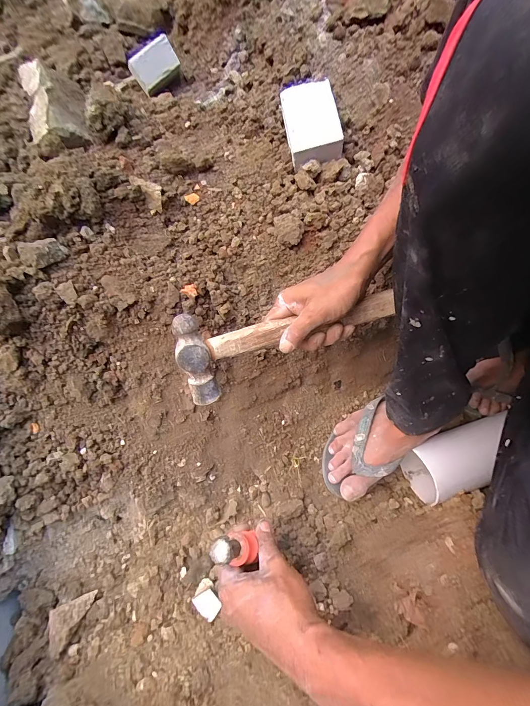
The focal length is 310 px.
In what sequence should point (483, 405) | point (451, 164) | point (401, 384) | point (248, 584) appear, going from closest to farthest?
1. point (451, 164)
2. point (248, 584)
3. point (401, 384)
4. point (483, 405)

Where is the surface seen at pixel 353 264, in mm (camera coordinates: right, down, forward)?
(98, -98, 346)

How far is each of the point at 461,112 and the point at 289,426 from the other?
0.407m

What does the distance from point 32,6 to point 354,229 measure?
1176mm

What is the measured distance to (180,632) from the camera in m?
0.388

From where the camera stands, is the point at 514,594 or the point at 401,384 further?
the point at 401,384

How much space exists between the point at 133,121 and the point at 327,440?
22.44 inches

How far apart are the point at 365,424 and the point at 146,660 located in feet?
1.326

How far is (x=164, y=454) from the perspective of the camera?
45.8 cm

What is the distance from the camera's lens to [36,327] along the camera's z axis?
39.8 cm

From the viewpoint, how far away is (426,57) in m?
0.433

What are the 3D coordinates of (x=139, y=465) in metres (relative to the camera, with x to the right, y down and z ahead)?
(-0.181, 0.162, 0.451)

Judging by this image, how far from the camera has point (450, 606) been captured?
1.069 ft

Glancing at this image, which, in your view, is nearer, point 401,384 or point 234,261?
point 401,384

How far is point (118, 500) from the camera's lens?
0.463 metres

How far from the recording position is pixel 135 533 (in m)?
0.455

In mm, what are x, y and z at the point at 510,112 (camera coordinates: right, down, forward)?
(114, -111, 145)

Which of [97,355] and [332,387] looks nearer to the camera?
[97,355]

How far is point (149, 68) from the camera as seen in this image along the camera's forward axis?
497 mm

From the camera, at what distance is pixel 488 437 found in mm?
440

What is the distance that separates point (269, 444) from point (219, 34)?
0.699 m

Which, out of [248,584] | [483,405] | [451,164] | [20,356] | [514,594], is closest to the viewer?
[451,164]

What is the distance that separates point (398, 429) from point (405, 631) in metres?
0.221
